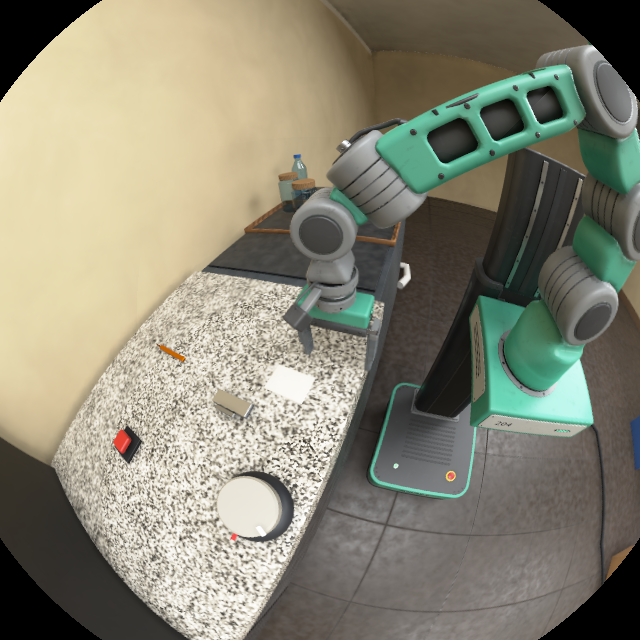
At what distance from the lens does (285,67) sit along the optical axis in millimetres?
843

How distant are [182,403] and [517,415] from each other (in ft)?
2.166

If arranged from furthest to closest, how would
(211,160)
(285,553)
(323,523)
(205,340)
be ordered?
(323,523)
(211,160)
(205,340)
(285,553)

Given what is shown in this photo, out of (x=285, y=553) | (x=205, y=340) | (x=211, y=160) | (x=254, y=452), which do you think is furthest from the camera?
(x=211, y=160)

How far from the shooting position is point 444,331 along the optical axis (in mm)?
1584

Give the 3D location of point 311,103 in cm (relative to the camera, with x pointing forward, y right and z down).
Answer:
(125.0, -6.5, -166.8)

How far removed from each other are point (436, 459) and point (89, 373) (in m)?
1.362

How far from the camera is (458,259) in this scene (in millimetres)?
2230

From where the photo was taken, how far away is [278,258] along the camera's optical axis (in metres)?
0.813

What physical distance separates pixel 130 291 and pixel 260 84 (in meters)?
1.229

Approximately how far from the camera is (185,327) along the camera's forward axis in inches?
24.15

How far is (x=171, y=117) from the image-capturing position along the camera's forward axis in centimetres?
49.2

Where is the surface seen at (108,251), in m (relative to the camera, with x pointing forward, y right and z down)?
(0.491, -0.657, -0.213)

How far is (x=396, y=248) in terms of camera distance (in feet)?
3.032

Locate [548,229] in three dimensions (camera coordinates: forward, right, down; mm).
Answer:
(279, 455, -180)

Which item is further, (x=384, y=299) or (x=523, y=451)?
(x=523, y=451)

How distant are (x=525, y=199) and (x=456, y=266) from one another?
217.4cm

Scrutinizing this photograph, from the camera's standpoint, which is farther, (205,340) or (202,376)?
(205,340)

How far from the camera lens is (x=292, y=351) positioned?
523mm

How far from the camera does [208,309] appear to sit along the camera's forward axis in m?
0.657

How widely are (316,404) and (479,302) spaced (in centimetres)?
42.1

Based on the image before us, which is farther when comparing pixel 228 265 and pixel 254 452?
pixel 228 265

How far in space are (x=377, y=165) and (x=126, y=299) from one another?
826mm
